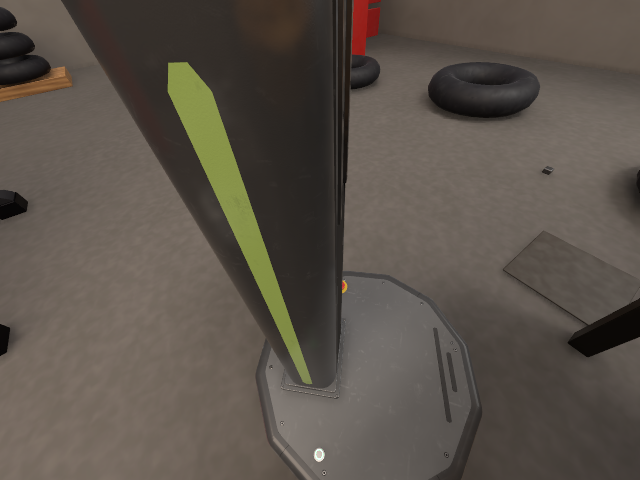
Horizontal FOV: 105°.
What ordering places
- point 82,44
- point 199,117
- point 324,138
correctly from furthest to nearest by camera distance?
point 82,44, point 324,138, point 199,117

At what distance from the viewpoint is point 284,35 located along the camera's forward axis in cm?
8.8

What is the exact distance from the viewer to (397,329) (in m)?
0.628

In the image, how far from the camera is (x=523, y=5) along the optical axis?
272.7 centimetres

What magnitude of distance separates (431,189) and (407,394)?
1148 mm

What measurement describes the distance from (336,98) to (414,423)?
2.003 feet

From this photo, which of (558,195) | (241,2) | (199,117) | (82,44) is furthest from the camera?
(82,44)

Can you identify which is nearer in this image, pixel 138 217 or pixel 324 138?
pixel 324 138

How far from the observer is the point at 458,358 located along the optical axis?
57.7 cm

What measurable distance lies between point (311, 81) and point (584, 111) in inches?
113.86

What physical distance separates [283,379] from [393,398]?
0.801 feet

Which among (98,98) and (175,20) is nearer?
(175,20)

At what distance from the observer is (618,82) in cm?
225.1

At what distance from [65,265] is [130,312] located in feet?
1.687

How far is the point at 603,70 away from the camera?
2.472 m

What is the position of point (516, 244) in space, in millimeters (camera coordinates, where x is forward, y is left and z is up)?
(1107, -882, -20)

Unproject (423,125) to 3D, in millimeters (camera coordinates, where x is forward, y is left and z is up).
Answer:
(1910, -801, 886)

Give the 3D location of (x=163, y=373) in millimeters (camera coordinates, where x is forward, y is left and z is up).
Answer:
(834, 529, -451)

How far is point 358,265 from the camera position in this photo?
1080 mm

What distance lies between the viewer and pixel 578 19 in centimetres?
247.0

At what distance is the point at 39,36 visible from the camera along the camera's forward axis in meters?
3.394

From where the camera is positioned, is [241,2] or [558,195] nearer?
[241,2]

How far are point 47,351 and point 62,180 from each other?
4.422ft
